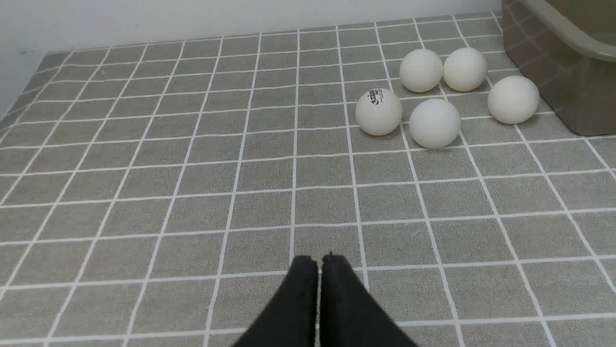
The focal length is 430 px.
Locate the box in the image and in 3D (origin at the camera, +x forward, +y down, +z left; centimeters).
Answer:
[558,62], at (33.8, -9.0, -19.2)

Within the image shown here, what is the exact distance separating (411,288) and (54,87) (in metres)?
0.425

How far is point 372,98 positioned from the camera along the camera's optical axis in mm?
359

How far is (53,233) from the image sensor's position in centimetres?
31.3

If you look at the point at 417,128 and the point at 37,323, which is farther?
the point at 417,128

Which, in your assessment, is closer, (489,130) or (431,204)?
(431,204)

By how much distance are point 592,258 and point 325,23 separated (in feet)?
1.324

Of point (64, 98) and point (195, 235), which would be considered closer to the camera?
point (195, 235)

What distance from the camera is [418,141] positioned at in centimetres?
35.6

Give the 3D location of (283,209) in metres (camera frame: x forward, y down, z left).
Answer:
(0.318, 0.023, 0.020)

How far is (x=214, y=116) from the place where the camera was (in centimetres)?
41.2

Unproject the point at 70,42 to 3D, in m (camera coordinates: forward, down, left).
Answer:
(0.547, -0.171, 0.300)

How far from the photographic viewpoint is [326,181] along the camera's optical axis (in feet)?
1.109

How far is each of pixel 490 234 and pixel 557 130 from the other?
0.142 meters

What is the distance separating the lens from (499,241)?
0.942 ft

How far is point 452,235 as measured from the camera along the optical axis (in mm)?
293

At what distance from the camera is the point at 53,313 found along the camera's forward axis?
265mm

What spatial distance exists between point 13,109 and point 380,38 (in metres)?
0.403
